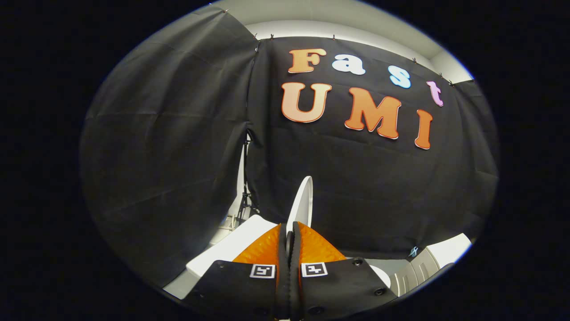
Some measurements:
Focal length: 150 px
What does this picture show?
It shows a fisheye view over your orange and black gripper fingers towards a black cloth backdrop with colourful letters on it.
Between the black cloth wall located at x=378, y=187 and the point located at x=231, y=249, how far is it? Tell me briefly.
I'd say 37 inches.
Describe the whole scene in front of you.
A round fisheye view shows black fabric hung as a backdrop, with large colourful letters spelling 'Fast UMI' on it. At the bottom are the orange and black fingers of your gripper, with a white rounded object just beyond them. Some white surfaces show along the lower edges, and a pale wall and ceiling show above the cloth.
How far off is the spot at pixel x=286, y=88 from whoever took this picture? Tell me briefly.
Close to 36 inches.
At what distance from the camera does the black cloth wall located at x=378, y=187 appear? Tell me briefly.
34 inches.
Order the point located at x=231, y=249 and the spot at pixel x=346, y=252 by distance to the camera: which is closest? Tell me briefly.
The point located at x=231, y=249 is nearer the lens.
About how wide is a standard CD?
About 12 centimetres.
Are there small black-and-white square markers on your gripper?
Yes, one on each finger.
